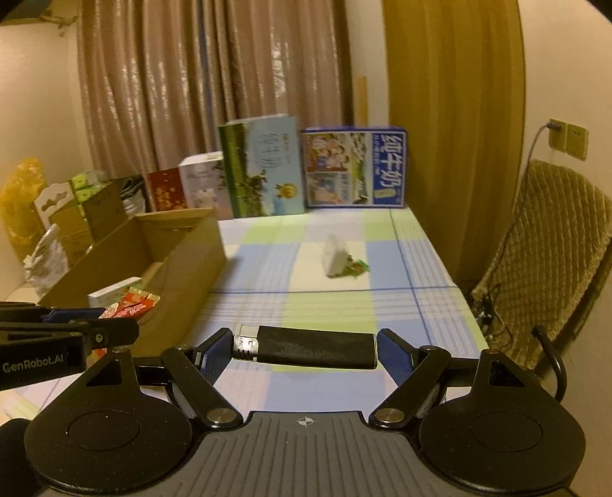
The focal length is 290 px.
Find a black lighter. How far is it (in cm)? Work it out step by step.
Position in the image: (306, 347)
Endpoints: (233, 342), (376, 353)
Span in pixels = √((376 − 233)² + (353 − 342)²) = 143 px
Physical span ≈ 7.1 cm
Depth = focal length × physical span ÷ span in pixels = 290 × 7.1 ÷ 143 = 14.4 cm
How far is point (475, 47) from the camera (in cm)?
57.3
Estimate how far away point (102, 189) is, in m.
1.19
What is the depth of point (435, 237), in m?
0.94
